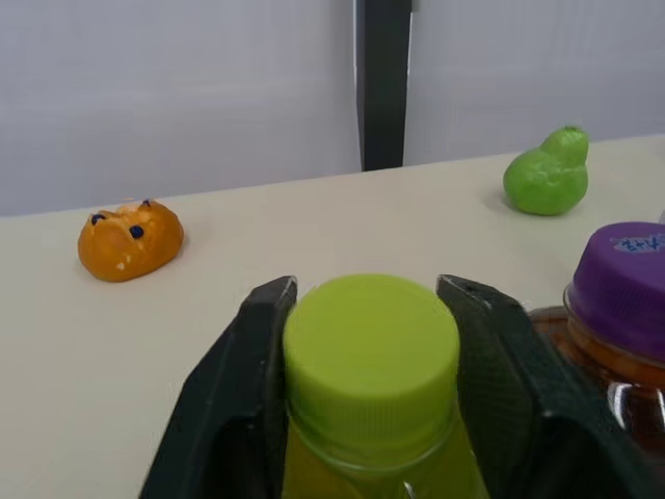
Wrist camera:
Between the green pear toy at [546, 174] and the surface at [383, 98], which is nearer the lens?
The green pear toy at [546, 174] is nearer.
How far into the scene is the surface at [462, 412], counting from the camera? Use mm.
80 mm or so.
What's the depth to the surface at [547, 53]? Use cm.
Looks like 65.4 cm.
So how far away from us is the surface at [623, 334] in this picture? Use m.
Roughly 0.081 m.
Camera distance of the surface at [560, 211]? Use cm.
The depth is 39.9 cm.
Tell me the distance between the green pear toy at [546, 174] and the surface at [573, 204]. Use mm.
They're about 45 mm apart.
